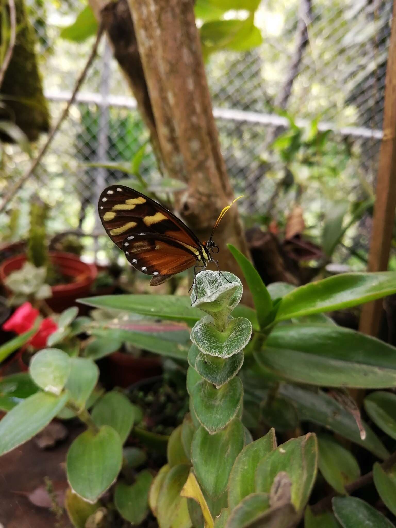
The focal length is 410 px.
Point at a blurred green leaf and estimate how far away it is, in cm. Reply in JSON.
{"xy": [331, 417], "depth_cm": 16.3}
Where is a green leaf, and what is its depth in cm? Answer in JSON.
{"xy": [150, 306], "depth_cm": 15.2}
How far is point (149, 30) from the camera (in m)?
0.201
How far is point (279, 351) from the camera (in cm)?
14.8
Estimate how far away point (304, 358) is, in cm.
14.6
